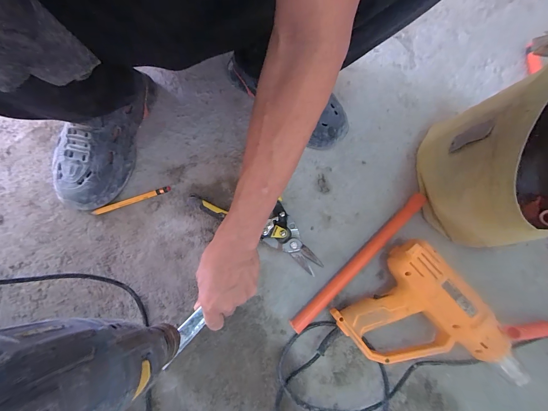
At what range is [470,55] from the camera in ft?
1.884

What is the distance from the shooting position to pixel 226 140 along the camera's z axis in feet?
1.572

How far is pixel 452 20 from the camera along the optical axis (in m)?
0.618

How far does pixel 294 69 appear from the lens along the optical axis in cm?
22.2

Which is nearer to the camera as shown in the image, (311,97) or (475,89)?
(311,97)

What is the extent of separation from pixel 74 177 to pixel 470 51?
842 millimetres

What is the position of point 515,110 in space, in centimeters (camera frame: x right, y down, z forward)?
(26.7, -10.5, 28.1)

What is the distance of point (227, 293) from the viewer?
1.082ft

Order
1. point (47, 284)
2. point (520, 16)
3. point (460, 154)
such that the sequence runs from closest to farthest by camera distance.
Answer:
point (460, 154)
point (47, 284)
point (520, 16)

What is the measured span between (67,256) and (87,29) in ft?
1.084

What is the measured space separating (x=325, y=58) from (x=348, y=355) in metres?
0.408

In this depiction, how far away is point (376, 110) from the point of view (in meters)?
0.526

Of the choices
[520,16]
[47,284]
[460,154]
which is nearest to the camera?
[460,154]

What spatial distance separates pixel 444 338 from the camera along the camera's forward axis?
0.371 meters

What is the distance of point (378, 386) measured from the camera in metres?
0.388

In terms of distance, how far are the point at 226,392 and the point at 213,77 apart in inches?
21.88

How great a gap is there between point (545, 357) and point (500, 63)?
602 millimetres

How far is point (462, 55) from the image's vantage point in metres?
0.575

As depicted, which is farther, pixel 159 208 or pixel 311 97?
pixel 159 208

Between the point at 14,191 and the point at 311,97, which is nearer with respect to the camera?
the point at 311,97

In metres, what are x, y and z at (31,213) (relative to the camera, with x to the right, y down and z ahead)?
(-0.407, 0.013, 0.427)

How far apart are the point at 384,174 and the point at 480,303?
24.5 centimetres

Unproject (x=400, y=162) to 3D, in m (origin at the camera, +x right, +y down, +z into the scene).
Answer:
(0.241, -0.082, 0.485)
